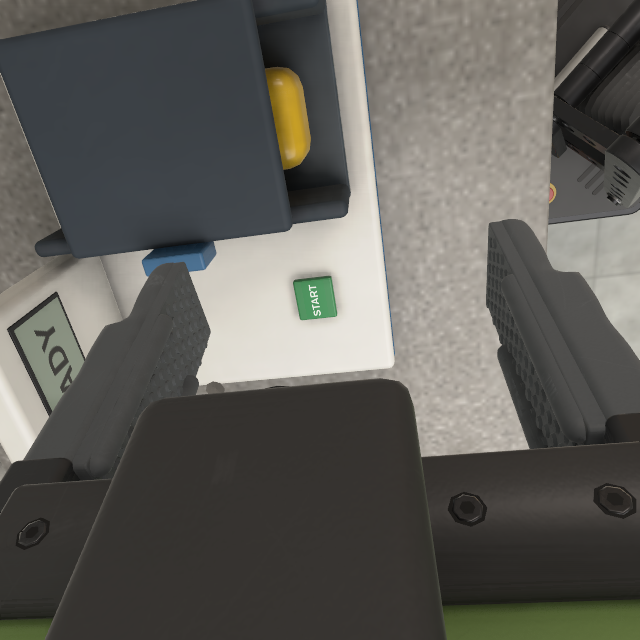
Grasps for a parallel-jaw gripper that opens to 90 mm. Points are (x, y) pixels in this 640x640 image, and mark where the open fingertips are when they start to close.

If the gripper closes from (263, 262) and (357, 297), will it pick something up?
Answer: No

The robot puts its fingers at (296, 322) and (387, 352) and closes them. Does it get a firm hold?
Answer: No

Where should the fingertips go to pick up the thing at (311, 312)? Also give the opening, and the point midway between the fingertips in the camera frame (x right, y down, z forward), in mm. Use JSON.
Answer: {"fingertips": [[301, 254], [330, 336]], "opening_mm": 78, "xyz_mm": [-3, -19, 423]}

